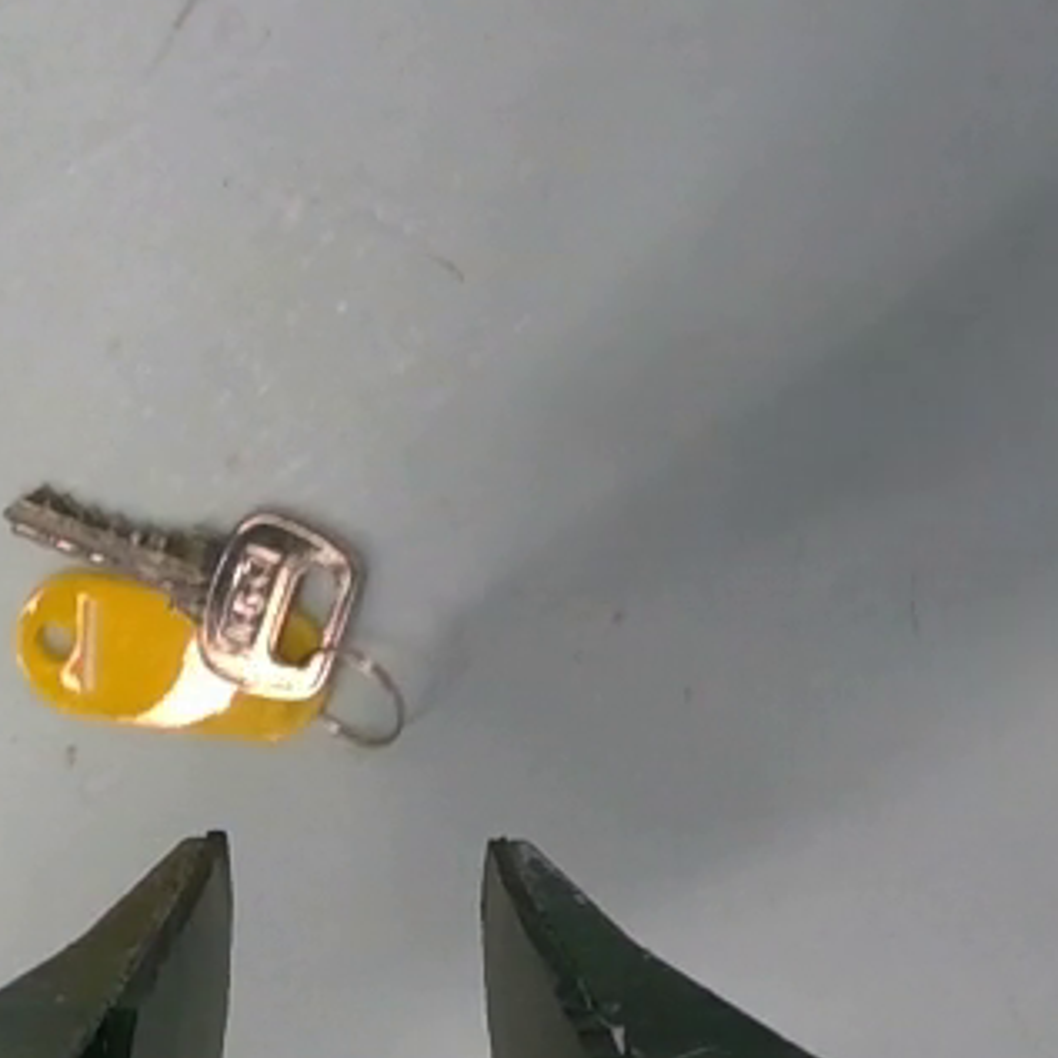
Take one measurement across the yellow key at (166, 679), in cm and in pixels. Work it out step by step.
Actual span ≈ 1.9 cm
Edge pixels: (159, 729), (178, 610)
Span in the image = √((178 - 159)² + (729 - 610)²) = 121 px
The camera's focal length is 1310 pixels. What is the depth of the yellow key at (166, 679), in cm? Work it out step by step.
Distance from the camera = focal length · actual span / span in the image = 1310 · 1.9 / 121 = 20.6 cm
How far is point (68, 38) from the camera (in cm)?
17.5
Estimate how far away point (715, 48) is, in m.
0.160
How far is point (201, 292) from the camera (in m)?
0.183
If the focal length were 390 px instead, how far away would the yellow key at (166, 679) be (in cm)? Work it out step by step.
Distance from the camera = focal length · actual span / span in the image = 390 · 1.9 / 121 = 6.1 cm
